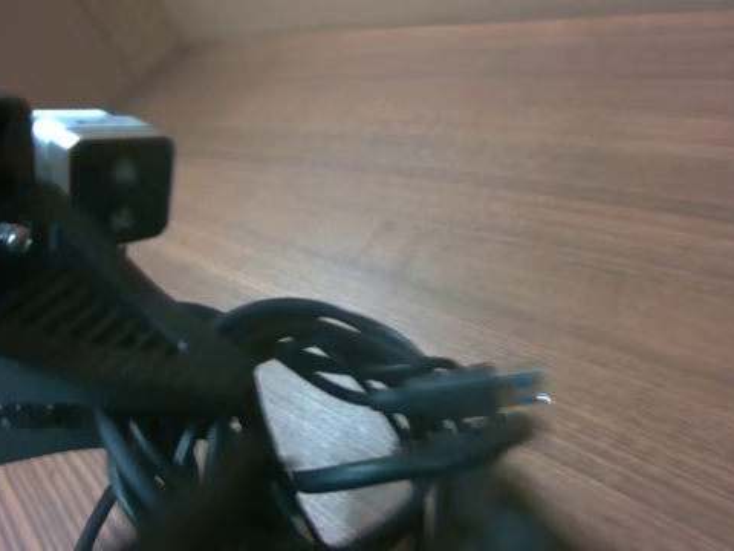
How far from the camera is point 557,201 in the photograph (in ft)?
1.10

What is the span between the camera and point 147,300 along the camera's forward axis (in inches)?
4.61

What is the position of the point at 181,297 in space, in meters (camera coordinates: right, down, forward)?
(-0.154, 0.018, 0.406)

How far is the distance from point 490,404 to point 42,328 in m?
0.11

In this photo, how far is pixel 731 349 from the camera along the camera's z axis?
24.0 centimetres

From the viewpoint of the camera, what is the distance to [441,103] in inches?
17.94

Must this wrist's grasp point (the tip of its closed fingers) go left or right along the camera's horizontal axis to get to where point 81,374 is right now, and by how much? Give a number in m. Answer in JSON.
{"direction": "left", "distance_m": 0.053}

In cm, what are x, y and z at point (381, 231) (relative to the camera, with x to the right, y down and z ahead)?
(1.1, -3.3, 37.4)

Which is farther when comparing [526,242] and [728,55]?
[728,55]

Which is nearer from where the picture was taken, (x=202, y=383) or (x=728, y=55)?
(x=202, y=383)

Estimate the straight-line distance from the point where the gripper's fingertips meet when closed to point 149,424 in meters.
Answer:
0.04

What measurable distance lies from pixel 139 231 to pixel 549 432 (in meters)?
0.21

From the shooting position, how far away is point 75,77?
73.5 centimetres

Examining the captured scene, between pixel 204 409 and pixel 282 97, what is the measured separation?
1.733 feet

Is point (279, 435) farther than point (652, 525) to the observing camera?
Yes

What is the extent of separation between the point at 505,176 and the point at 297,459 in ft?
0.80

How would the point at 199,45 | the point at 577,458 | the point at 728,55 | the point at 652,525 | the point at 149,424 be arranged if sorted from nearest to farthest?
the point at 149,424
the point at 652,525
the point at 577,458
the point at 728,55
the point at 199,45

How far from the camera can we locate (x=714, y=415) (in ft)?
0.74

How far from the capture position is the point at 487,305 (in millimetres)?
303

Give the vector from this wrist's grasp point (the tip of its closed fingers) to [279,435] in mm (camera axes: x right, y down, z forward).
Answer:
(-50, 61, 200)

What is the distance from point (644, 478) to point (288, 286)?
0.821 feet

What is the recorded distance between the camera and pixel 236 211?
0.46 metres

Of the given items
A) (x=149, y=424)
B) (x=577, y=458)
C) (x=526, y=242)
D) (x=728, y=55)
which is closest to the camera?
(x=149, y=424)

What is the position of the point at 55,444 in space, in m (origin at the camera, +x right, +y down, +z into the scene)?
(-0.064, 0.035, 0.100)

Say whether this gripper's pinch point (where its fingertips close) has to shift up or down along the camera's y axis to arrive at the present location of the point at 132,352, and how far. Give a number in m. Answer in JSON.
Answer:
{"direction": "up", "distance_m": 0.018}

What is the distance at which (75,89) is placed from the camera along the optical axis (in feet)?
2.42

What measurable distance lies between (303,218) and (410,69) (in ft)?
0.71
